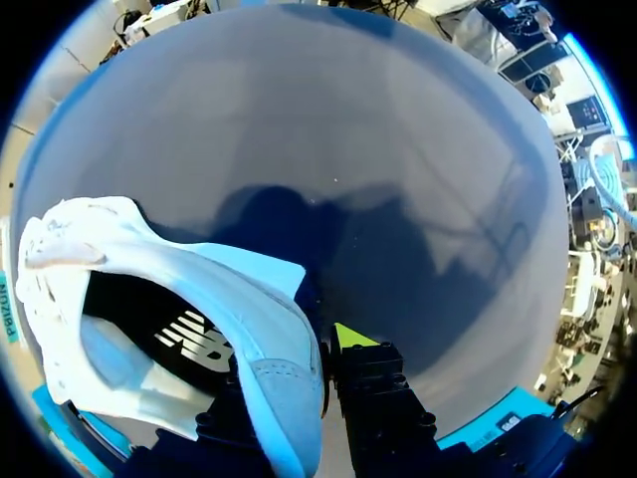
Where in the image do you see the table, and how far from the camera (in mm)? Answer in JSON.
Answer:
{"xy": [348, 149], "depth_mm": 147}

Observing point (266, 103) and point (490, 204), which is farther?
point (490, 204)

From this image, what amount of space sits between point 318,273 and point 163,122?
189mm

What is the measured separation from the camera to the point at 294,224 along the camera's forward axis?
5.66 inches

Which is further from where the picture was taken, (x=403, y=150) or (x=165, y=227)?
(x=403, y=150)

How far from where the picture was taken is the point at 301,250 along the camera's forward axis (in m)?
0.14

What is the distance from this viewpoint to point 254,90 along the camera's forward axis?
136 mm

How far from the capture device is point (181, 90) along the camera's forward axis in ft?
0.41

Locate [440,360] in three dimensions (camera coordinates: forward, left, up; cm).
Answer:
(16.4, -12.7, -12.0)

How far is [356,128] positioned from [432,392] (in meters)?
0.28

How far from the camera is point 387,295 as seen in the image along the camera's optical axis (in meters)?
0.15

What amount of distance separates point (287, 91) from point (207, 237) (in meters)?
0.13

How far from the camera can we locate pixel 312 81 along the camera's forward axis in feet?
0.47

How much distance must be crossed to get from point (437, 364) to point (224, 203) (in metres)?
0.24

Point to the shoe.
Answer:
[200,284]

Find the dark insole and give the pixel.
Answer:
[150, 319]

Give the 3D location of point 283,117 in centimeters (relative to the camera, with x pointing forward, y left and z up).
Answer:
(14.0, 2.6, 9.8)

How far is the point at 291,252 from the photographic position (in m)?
0.14

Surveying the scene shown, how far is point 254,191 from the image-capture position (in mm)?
140
